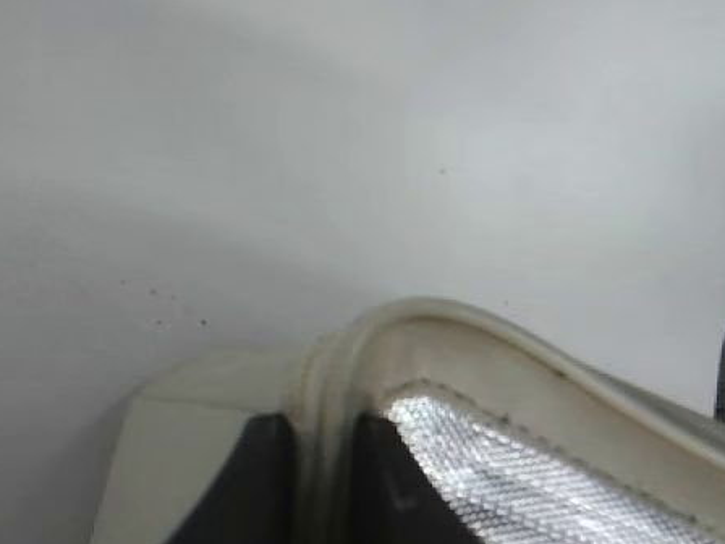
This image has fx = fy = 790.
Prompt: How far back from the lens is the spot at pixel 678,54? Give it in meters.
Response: 0.367 meters

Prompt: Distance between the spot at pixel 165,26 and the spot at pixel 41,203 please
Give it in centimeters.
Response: 8.1 centimeters

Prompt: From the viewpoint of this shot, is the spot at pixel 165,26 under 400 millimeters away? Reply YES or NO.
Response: YES

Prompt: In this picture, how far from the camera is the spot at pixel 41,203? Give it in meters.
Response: 0.262 meters

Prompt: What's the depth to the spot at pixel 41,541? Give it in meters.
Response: 0.244 meters

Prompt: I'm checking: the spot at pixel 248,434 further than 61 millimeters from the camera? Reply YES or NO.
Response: YES

